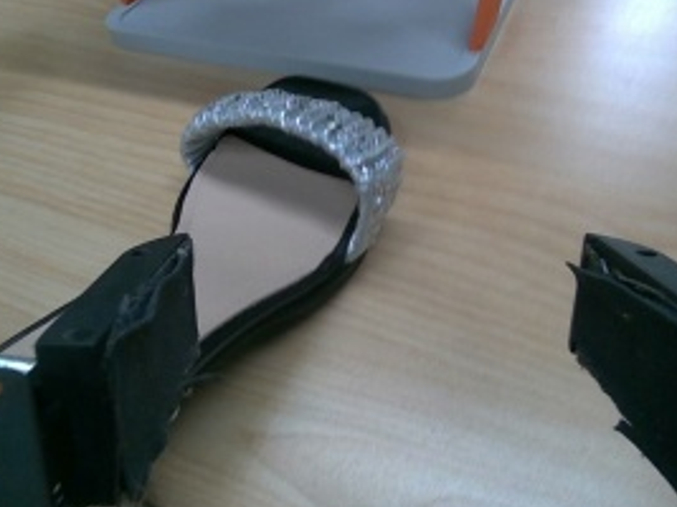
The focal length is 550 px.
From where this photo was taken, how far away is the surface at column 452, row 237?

about 22.0 cm

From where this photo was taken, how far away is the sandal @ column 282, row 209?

about 21.5 cm

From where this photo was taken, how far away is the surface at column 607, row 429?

about 16.7 cm

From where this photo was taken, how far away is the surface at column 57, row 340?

about 6.6 cm

